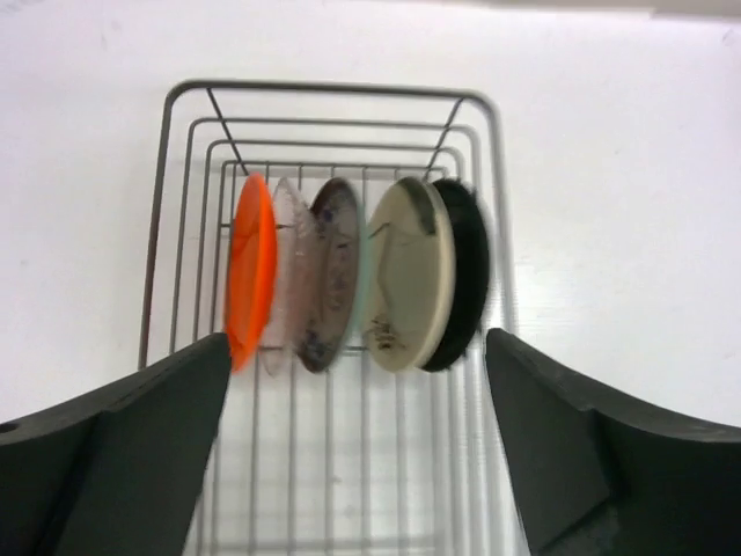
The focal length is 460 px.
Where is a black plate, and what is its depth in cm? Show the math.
Location: (469, 231)
Opposite edges: (454, 362), (463, 187)
Size in pixels = sqrt((463 - 454)^2 + (362 - 187)^2) = 175 px
Physical size: about 12.3 cm
Distance from the camera = focal length * physical size / size in pixels = 460 * 12.3 / 175 = 32.3 cm
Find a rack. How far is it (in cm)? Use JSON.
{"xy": [359, 458], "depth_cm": 40.1}
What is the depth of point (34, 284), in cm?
40.8
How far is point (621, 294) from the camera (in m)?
0.452
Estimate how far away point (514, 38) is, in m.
0.503
